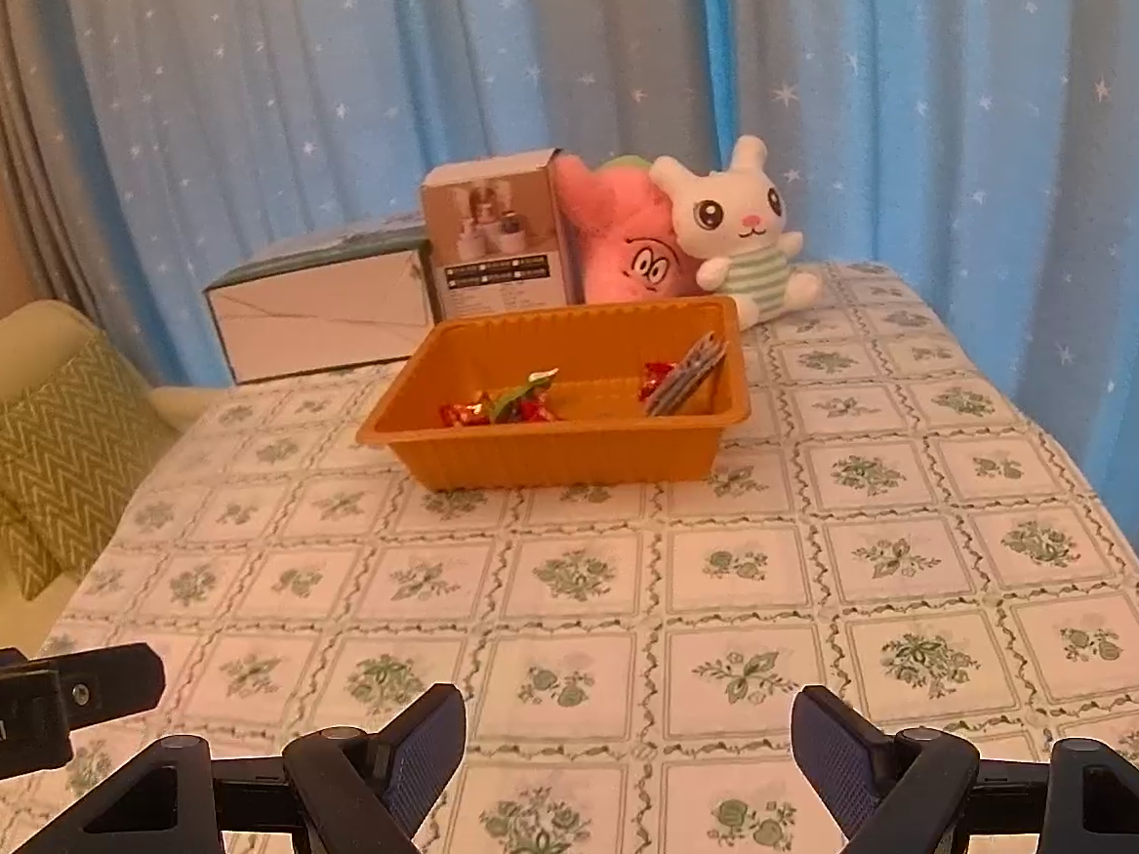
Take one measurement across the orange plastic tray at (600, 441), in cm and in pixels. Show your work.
Real span ~ 27.4 cm
Edges: (373, 411), (746, 384)
Span in pixels = sqrt((746 - 373)**2 + (411 - 384)**2) = 374 px
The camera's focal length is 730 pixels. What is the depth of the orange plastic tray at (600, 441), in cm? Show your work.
Depth = focal length * real span / span in pixels = 730 * 27.4 / 374 = 53.5 cm
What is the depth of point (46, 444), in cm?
103.2
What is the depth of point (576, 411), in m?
0.619
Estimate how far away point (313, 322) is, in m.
0.733
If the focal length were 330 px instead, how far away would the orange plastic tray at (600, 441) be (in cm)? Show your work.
Depth = focal length * real span / span in pixels = 330 * 27.4 / 374 = 24.2 cm
